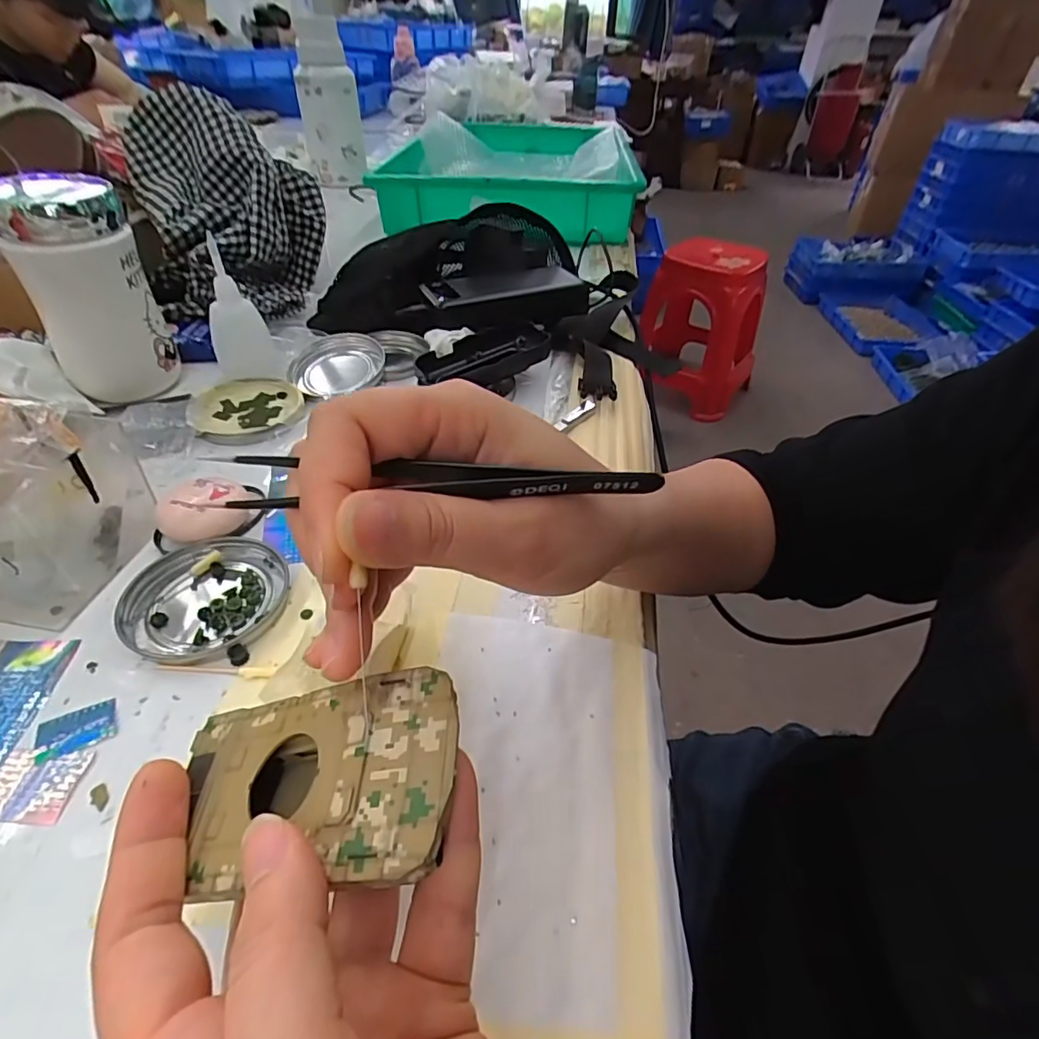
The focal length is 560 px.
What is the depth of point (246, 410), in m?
0.416
